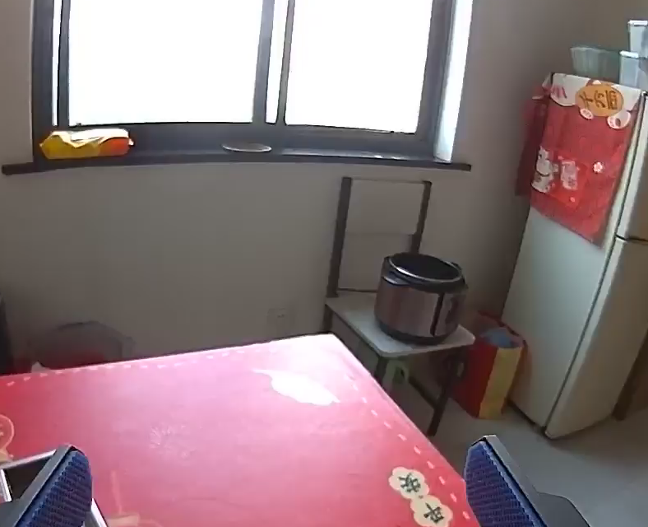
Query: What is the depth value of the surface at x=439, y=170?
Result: roughly 1.81 m
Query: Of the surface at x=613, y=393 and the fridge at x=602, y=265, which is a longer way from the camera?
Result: the surface at x=613, y=393
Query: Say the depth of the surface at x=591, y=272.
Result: roughly 1.63 m
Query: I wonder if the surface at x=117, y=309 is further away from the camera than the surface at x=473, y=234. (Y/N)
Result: N
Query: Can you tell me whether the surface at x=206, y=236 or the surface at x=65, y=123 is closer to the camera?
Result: the surface at x=65, y=123
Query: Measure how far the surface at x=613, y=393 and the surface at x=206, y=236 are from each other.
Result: roughly 1.77 m
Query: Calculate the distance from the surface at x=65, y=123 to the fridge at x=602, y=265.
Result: roughly 1.77 m
